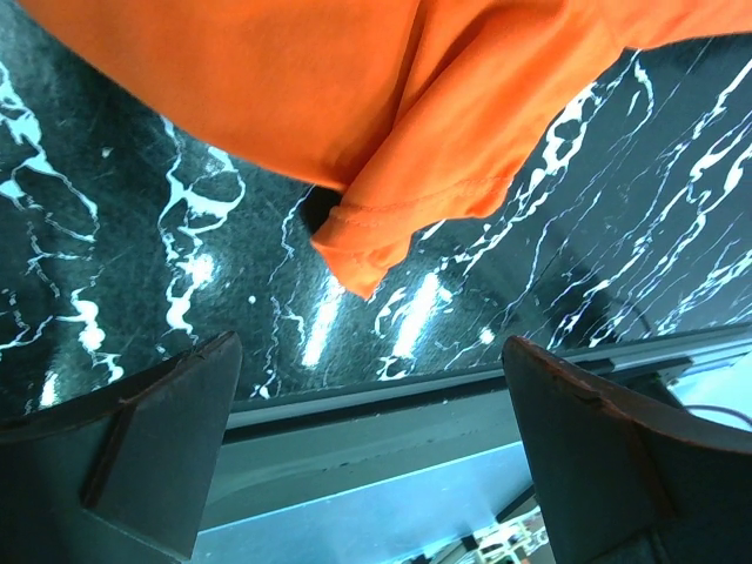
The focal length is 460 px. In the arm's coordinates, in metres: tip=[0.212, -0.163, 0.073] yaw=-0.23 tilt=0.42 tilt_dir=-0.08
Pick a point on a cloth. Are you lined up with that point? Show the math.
Cloth: at (411, 106)
Where the gripper would land: (320, 248)
Error right in the image ≈ 0.036 m
Error up in the image ≈ 0.051 m
Image right, in the arm's axes = (cos(yaw), sin(yaw)) = (cos(-0.23), sin(-0.23)) = (0.974, -0.228)
Image up, in the arm's axes = (-sin(yaw), cos(yaw)) = (0.228, 0.974)
Move = error right · image right + error up · image up = 0.036 · (0.974, -0.228) + 0.051 · (0.228, 0.974) = (0.047, 0.041) m
Target = tip + move = (0.212, -0.163) + (0.047, 0.041) = (0.259, -0.122) m
Length of the move = √(0.047² + 0.041²) = 0.062 m
Lined up (within 0.02 m)? 0.062 ≥ 0.02, so no
